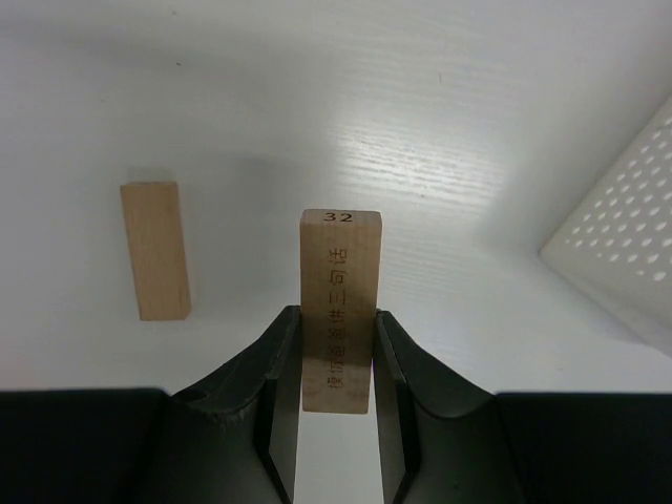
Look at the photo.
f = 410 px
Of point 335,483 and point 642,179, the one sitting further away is point 335,483.
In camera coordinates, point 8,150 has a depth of 206 mm.
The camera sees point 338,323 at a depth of 132 mm.
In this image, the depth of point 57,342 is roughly 238 mm.
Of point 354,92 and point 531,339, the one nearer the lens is point 354,92.
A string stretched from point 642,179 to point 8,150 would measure 322 mm.
